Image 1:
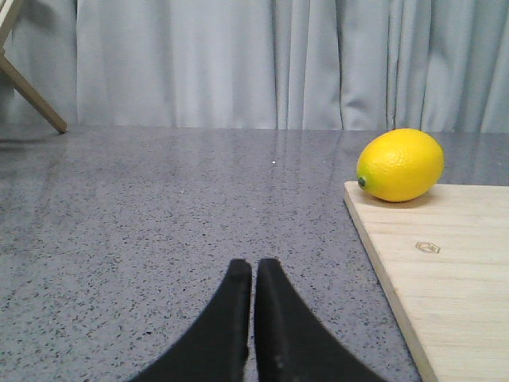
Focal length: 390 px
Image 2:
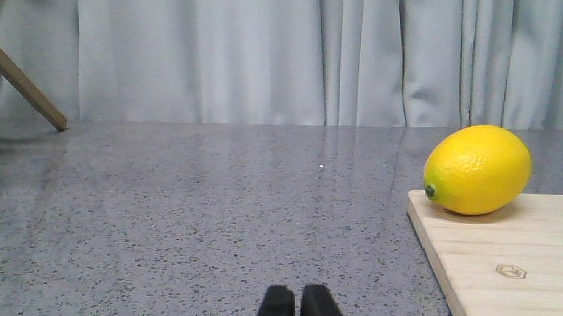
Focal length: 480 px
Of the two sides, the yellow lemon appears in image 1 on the right.
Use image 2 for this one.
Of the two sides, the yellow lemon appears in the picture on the right.
